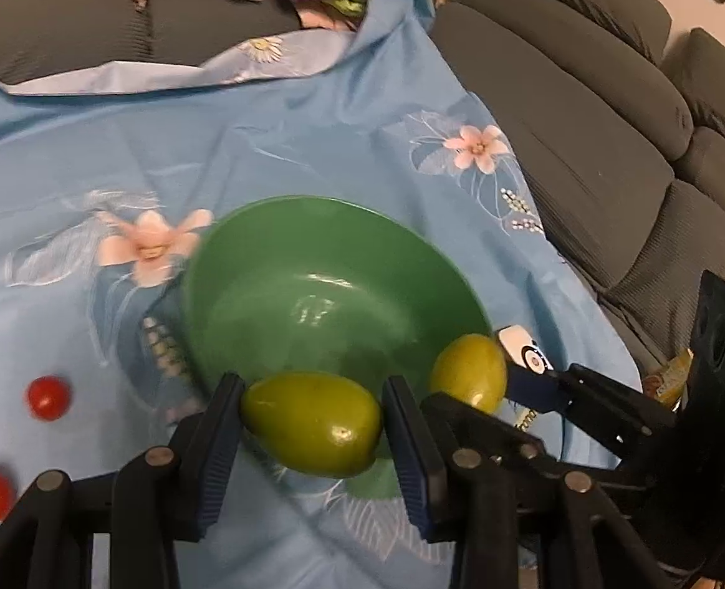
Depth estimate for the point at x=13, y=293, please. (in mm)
about 190 millimetres
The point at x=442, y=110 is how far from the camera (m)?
about 0.649 metres
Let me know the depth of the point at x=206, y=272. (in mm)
about 231 millimetres
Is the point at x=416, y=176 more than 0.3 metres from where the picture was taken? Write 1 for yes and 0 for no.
1
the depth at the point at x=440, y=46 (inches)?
about 26.4 inches
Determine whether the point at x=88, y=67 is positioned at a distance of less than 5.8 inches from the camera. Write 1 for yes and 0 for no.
0
